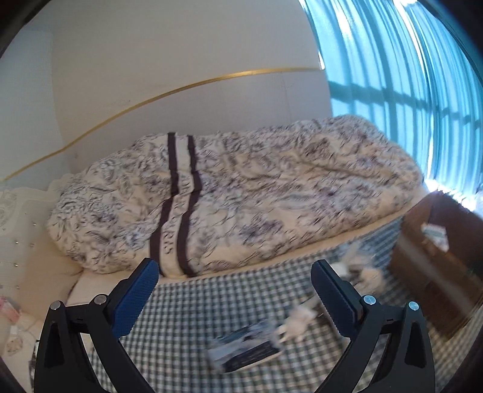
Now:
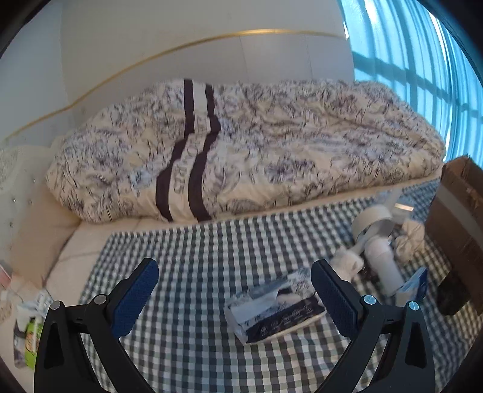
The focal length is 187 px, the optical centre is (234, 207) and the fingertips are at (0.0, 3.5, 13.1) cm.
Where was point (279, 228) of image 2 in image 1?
[251, 284]
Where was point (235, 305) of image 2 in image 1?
[214, 347]
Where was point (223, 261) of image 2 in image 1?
[206, 313]
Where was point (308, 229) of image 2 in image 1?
[276, 284]
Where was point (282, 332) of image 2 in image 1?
[249, 366]
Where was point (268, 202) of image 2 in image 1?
[242, 261]
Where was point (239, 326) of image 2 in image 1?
[216, 361]
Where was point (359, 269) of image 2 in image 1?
[312, 318]
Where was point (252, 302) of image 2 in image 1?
[226, 345]
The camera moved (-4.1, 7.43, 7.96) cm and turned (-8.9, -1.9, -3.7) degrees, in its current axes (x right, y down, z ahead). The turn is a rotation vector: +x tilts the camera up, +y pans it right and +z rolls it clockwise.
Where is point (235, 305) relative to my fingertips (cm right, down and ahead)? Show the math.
Same point in image 1: (214, 347)
Lens distortion: too large to triangulate
Depth by eye ≈ 18.9 cm
Right of the camera ≈ 0.2 cm
Down from the camera ≈ 11.0 cm
From the fingertips = (right, down, depth) - fingertips = (0.2, 11.0, 18.9) - (0.0, 3.5, 13.1) = (0.2, 7.5, 5.8) cm
Would the fingertips close on that exact spot? no
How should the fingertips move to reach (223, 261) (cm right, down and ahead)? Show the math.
Same point in image 1: (206, 313)
Lens distortion: too large to triangulate
Depth by eye ≈ 31.2 cm
Right of the camera ≈ -1.9 cm
Down from the camera ≈ 9.4 cm
From the fingertips = (right, down, depth) - fingertips = (-1.9, 9.4, 31.2) - (0.0, 3.5, 13.1) = (-1.9, 5.9, 18.1) cm
Would the fingertips close on that exact spot? no
